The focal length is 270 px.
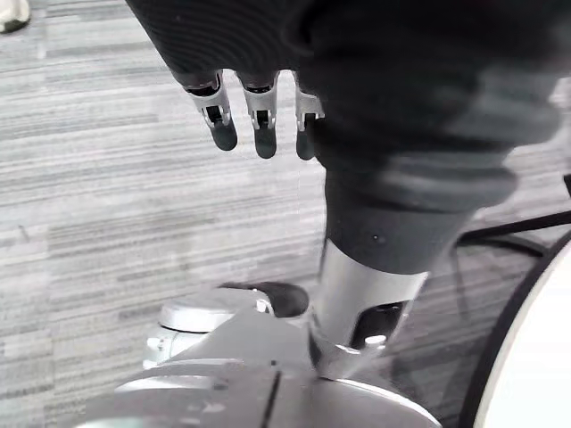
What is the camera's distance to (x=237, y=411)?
0.10 metres

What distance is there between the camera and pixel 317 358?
105 millimetres

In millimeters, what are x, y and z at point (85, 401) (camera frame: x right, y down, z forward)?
(-358, 310, 461)

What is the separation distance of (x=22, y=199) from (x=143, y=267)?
0.876 feet

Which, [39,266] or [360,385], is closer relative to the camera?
[360,385]

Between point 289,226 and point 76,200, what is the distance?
1.398 feet

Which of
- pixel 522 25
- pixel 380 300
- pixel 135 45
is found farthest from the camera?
pixel 135 45

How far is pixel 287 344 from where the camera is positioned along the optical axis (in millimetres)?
171

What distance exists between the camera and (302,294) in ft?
1.84

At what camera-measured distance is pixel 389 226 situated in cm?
6.3

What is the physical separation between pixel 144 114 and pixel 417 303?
2.351ft

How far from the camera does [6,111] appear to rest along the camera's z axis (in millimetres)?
548

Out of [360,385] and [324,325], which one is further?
[360,385]

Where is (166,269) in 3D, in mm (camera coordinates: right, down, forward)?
(-249, 94, 531)

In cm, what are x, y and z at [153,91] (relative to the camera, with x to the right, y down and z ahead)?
(-30.9, -29.0, 60.1)

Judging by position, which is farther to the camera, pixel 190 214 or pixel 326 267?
pixel 190 214

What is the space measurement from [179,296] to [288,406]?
1.578ft

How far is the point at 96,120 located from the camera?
570mm

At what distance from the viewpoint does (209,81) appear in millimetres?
127

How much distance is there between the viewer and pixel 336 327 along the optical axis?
0.290 feet

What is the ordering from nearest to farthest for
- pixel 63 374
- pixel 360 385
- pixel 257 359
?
pixel 360 385 → pixel 257 359 → pixel 63 374

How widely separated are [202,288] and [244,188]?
8.88 inches

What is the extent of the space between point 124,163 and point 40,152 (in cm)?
16.2
